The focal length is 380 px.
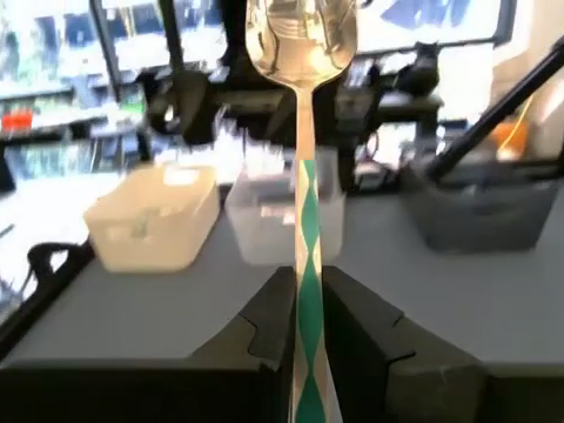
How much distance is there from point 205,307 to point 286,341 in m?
0.355

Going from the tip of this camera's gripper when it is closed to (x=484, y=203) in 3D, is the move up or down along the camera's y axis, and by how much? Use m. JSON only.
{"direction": "up", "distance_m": 0.028}

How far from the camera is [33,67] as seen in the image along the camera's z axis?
2960 mm

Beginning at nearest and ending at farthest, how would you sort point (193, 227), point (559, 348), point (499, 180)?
point (559, 348), point (193, 227), point (499, 180)

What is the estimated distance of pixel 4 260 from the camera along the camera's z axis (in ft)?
7.412

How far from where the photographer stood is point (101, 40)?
2.919 metres

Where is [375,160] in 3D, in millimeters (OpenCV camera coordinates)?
(157, -86, 646)

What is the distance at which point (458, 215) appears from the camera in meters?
0.420

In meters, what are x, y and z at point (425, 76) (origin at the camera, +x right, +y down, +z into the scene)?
(0.366, -0.343, 0.980)

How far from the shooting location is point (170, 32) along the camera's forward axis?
1099 mm

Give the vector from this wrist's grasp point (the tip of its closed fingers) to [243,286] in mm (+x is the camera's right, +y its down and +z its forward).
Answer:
(-50, 64, 320)

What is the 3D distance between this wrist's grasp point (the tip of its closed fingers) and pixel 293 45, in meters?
0.094

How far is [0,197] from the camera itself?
326.3 cm

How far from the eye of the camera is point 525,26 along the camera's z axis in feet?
9.449

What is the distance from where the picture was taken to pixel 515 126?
282.2 centimetres

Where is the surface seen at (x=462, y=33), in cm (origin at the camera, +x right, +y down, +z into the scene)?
(144.7, -143.0, 309.2)

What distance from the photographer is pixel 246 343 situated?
6.2cm

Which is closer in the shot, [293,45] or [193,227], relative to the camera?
[293,45]

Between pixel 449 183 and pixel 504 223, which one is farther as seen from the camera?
pixel 449 183

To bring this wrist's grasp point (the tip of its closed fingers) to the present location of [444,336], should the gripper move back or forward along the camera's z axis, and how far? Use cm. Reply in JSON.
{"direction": "forward", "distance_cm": 22.5}

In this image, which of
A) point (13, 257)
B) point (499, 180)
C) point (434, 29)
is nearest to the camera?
point (499, 180)

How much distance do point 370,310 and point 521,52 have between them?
354.3cm

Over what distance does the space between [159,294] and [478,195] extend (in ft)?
1.198

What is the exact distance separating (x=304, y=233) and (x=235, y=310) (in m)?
0.308

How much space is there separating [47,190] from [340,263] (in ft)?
11.756

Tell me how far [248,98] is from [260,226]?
0.185 meters

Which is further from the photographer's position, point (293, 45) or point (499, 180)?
point (499, 180)
